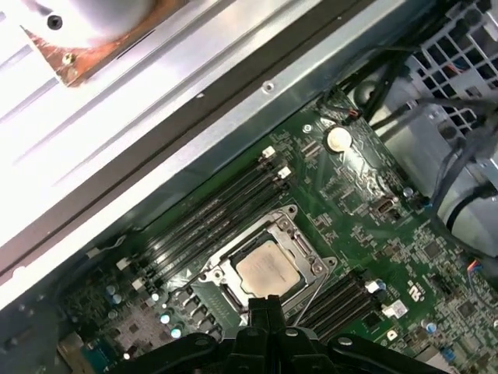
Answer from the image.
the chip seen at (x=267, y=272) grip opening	4.4 centimetres
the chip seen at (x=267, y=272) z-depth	25.3 centimetres
